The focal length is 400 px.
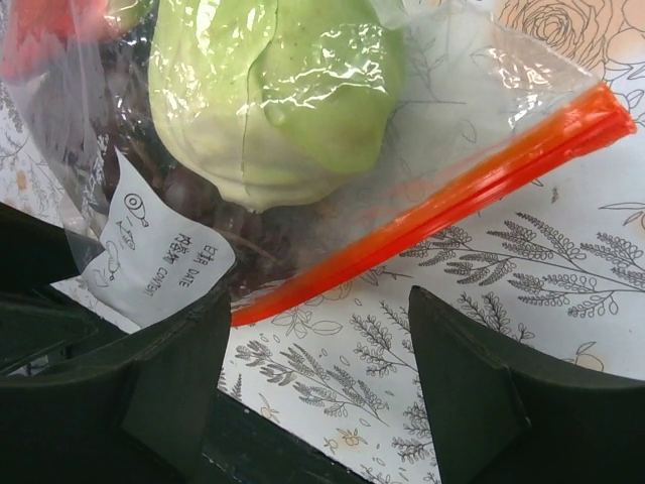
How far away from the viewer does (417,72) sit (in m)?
0.17

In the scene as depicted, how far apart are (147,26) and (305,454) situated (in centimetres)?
24.3

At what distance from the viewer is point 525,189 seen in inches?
6.09

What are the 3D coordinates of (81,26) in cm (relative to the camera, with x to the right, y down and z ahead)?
(-8.4, -7.6, 13.6)

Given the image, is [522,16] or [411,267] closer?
[522,16]

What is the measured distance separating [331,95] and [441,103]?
7.9 centimetres

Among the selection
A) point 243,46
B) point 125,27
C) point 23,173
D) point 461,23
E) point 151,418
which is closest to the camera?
point 151,418

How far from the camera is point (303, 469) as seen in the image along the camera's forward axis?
256 millimetres

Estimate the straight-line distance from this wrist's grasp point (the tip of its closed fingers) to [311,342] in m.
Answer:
0.09

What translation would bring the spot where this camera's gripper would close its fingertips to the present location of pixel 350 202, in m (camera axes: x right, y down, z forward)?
(0.015, -0.041, 0.048)

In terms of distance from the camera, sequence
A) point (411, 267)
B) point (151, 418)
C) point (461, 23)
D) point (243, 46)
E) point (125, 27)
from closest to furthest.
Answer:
point (151, 418) → point (243, 46) → point (125, 27) → point (461, 23) → point (411, 267)

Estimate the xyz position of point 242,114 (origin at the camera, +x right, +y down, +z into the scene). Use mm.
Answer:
(-22, -36, 109)

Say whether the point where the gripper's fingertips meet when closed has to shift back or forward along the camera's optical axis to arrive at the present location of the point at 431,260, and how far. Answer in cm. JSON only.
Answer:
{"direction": "forward", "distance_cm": 3.2}

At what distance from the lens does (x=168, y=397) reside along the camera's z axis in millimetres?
90

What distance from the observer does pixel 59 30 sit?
0.497 ft

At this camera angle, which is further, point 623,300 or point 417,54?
point 417,54

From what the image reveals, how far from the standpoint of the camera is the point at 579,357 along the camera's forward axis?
156mm

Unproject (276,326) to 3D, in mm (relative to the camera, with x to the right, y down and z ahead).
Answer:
(-28, 49, 242)

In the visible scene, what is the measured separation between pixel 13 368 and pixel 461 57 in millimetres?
237

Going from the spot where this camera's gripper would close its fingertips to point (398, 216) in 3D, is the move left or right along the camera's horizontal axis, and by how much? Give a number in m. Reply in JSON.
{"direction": "right", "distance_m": 0.027}

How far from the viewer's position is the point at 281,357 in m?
0.24

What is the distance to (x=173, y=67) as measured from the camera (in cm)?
11.4

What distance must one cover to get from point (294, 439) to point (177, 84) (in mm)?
223

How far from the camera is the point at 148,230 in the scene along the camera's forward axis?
146 millimetres

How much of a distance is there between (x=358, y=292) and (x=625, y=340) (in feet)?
0.37

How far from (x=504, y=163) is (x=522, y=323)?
0.09 metres

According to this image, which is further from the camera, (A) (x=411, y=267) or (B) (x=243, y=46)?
(A) (x=411, y=267)
